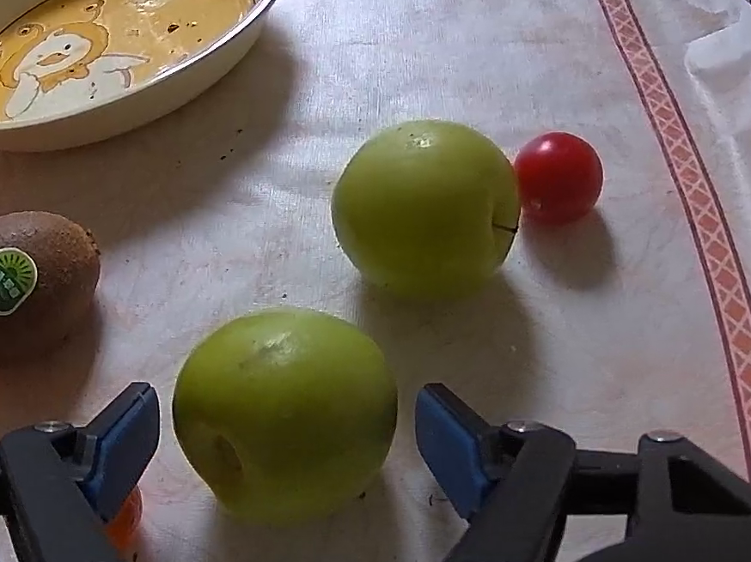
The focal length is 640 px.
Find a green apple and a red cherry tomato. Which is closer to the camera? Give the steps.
Green apple: pixel (284, 404), depth: about 13.0 cm
Red cherry tomato: pixel (557, 167), depth: about 19.4 cm
Compare the depths: 13.0 < 19.4
Closer to the camera: green apple
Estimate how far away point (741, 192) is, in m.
0.20
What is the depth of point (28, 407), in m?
0.19
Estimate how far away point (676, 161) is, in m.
0.22
